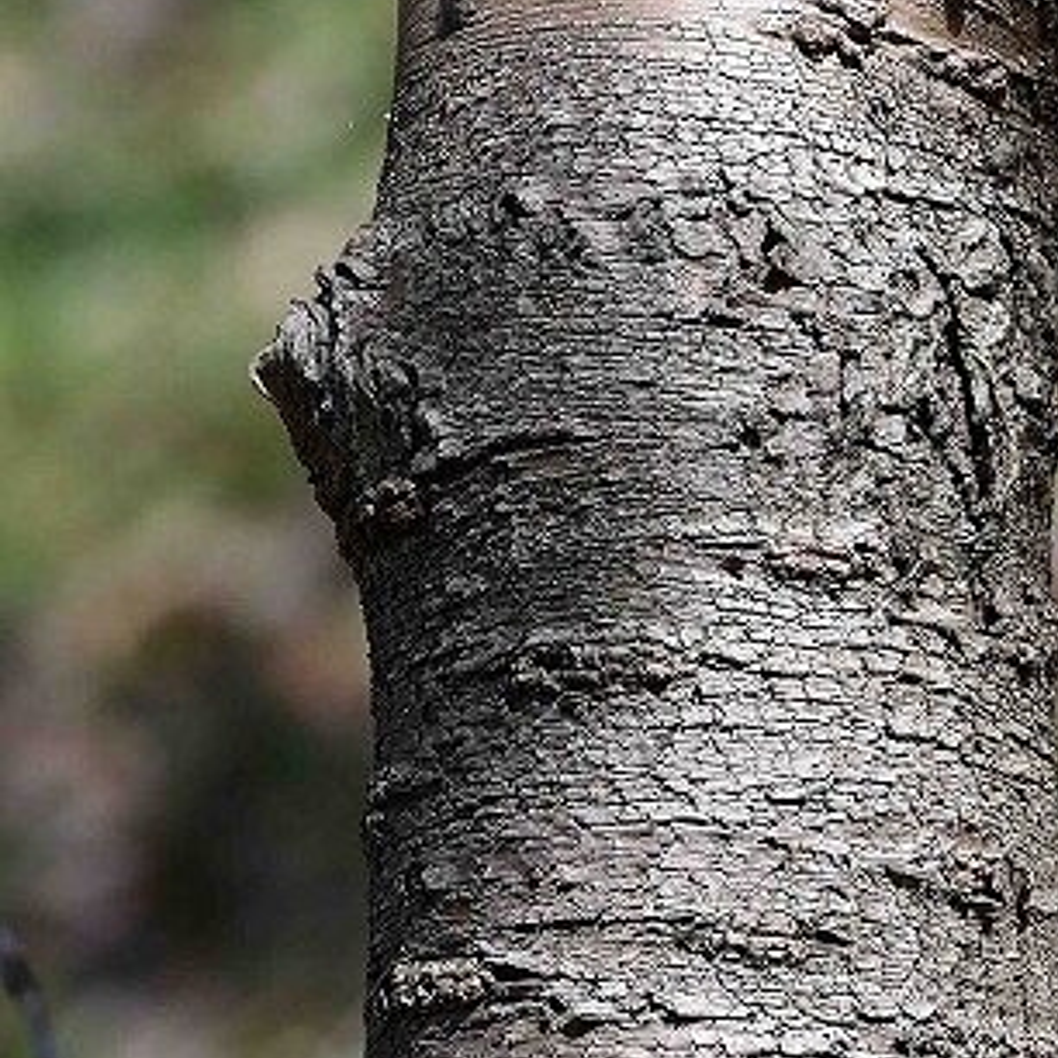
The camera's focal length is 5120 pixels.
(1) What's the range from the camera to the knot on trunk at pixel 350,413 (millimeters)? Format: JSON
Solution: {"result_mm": 961}
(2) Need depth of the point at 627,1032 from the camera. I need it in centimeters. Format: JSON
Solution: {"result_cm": 89.4}
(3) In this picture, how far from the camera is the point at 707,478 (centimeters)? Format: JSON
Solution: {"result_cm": 92.1}
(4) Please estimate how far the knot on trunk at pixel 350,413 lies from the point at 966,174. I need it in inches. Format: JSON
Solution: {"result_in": 4.9}
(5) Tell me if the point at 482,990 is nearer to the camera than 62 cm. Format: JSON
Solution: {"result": false}
